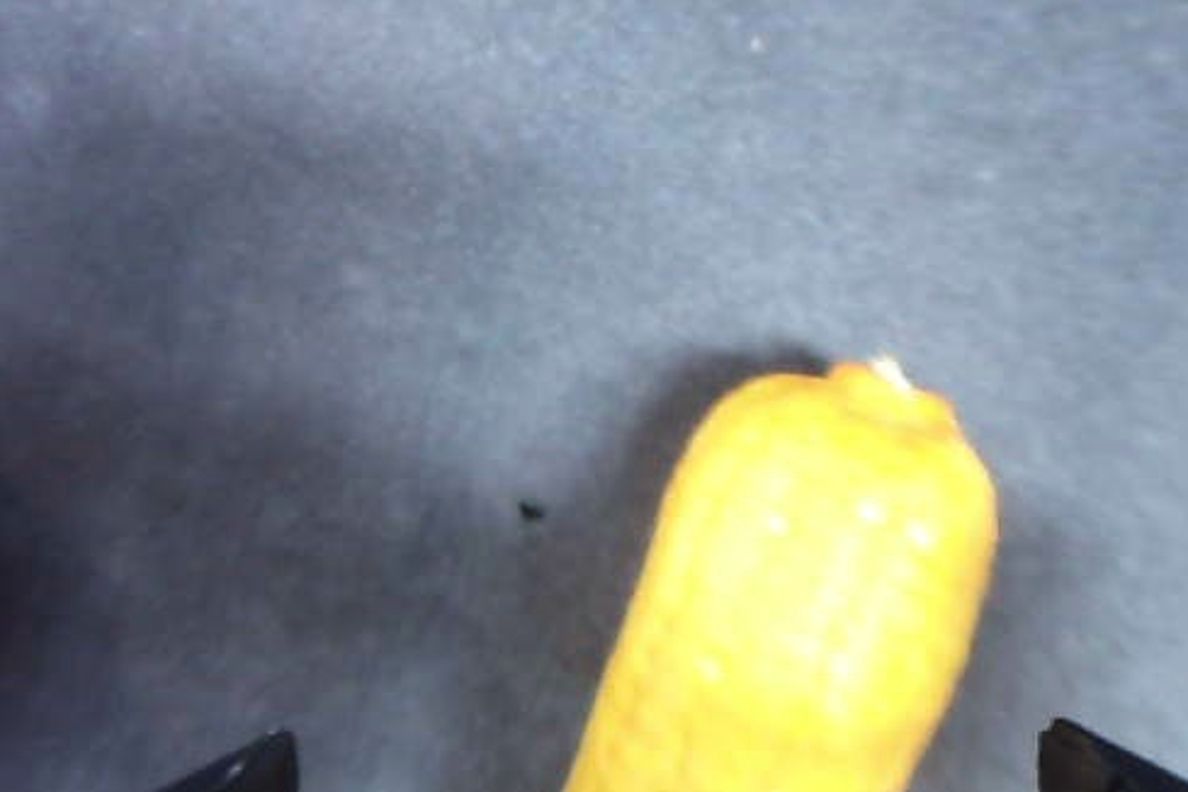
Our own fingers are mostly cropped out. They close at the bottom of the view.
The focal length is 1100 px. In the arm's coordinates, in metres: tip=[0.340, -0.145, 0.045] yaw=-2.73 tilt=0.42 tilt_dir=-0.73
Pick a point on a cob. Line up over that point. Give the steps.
Cob: pixel (754, 732)
Where the gripper would land: (671, 762)
Error right in the image ~ 0.011 m
Error up in the image ~ 0.005 m
Image right, in the arm's axes = (cos(yaw), sin(yaw)) = (cos(-2.73), sin(-2.73)) = (-0.916, -0.400)
Image up, in the arm's axes = (-sin(yaw), cos(yaw)) = (0.400, -0.916)
Move = error right * image right + error up * image up = 0.011 * (-0.916, -0.400) + 0.005 * (0.400, -0.916) = (-0.008, -0.009) m
Target = tip + move = (0.340, -0.145) + (-0.008, -0.009) = (0.332, -0.154) m
Distance to move = sqrt((-0.008)**2 + (-0.009)**2) = 0.012 m
Lined up already (within 0.02 m)? 0.012 < 0.02, so yes
